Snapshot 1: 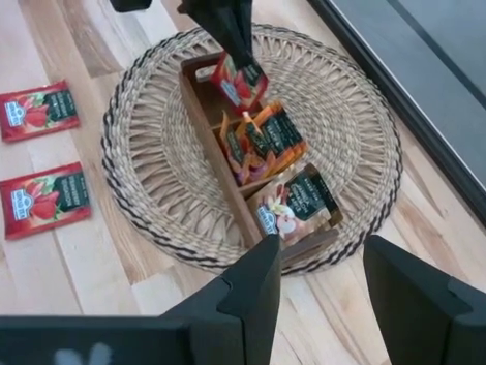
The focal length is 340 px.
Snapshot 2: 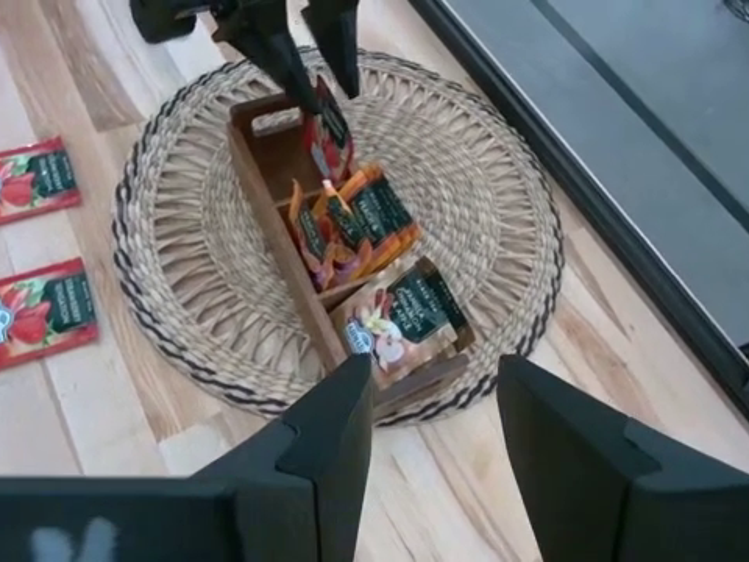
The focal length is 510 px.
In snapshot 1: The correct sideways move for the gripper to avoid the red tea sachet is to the right.
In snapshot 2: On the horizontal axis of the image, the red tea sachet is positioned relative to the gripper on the left.
